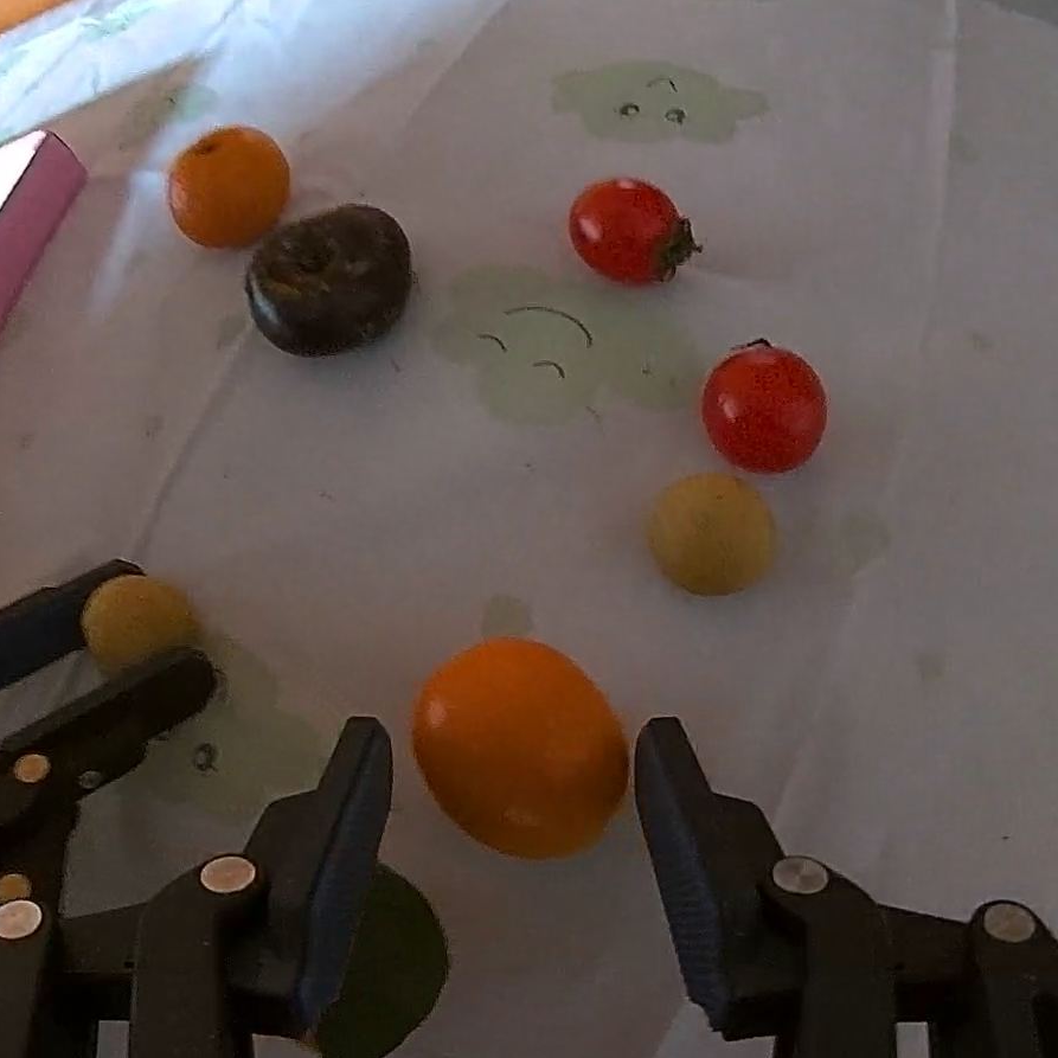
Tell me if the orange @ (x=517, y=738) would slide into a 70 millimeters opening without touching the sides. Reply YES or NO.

YES

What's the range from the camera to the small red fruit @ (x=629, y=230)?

About 153 millimeters

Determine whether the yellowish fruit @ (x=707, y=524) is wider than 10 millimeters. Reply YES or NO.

YES

